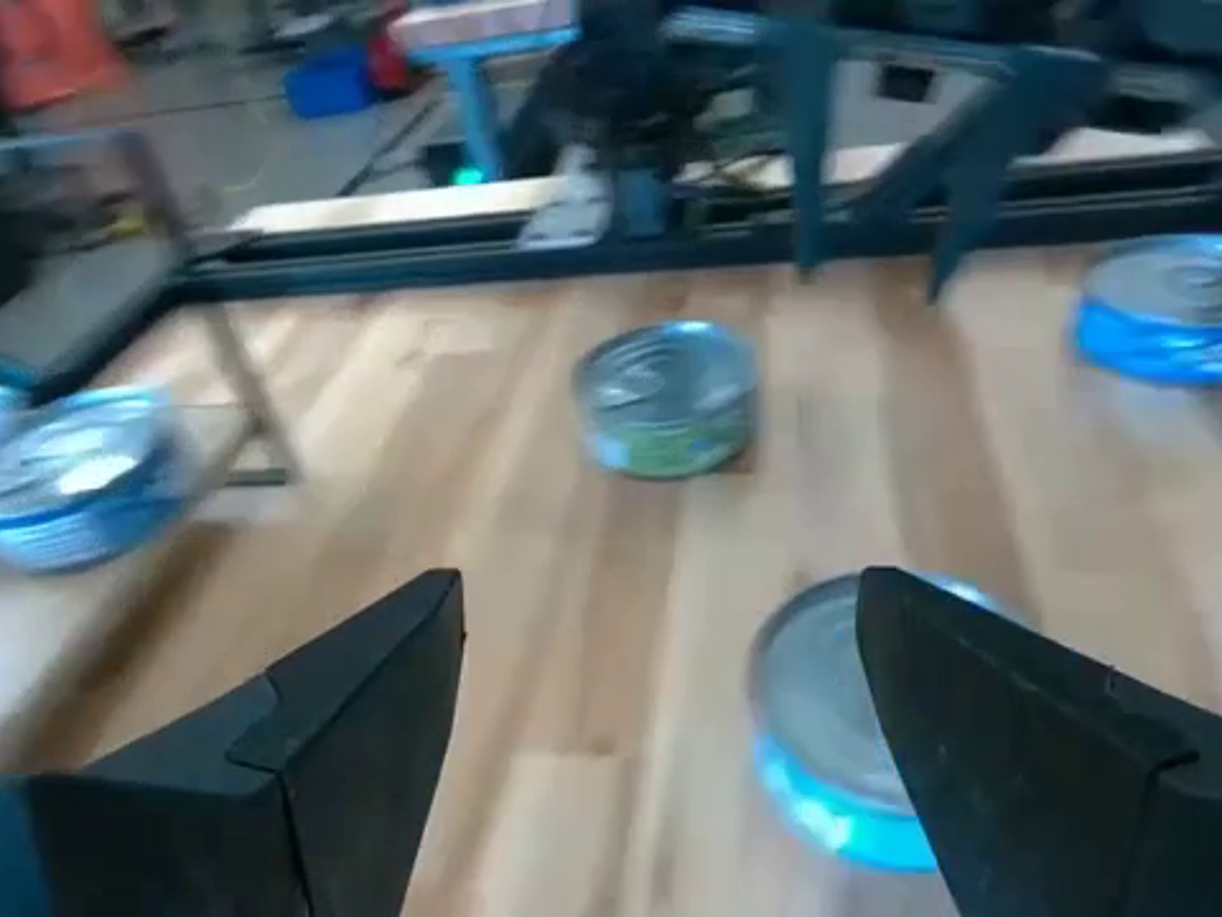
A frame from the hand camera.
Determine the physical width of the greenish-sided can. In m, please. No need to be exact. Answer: It measures about 0.08 metres.
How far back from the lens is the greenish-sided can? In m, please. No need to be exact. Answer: It's roughly 0.37 metres from the lens.
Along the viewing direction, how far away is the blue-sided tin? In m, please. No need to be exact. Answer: Roughly 0.23 metres.
